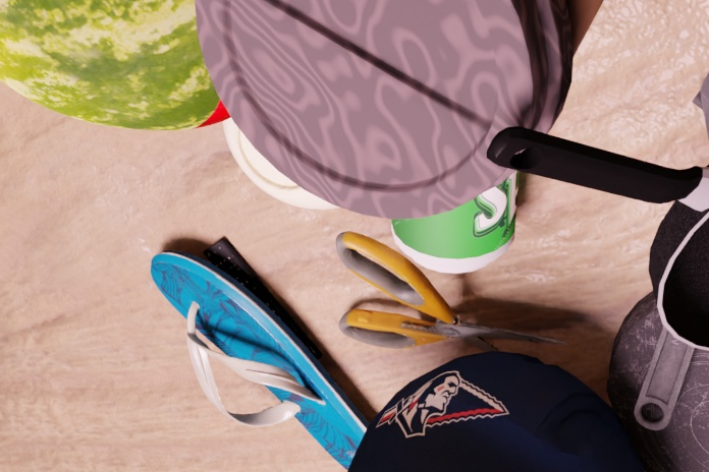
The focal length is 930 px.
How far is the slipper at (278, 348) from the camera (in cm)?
84.2
